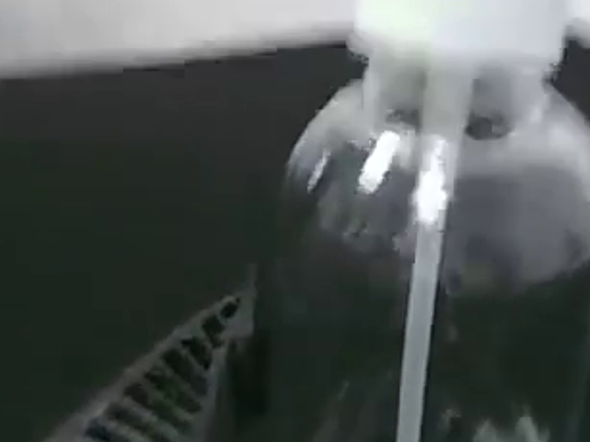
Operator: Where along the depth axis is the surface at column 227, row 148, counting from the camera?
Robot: 0.312 m
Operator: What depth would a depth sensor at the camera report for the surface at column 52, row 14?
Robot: 1.207 m
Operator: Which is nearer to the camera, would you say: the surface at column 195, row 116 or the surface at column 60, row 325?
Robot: the surface at column 60, row 325
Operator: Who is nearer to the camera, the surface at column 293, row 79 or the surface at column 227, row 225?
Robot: the surface at column 227, row 225
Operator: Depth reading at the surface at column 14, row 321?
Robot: 0.226 m
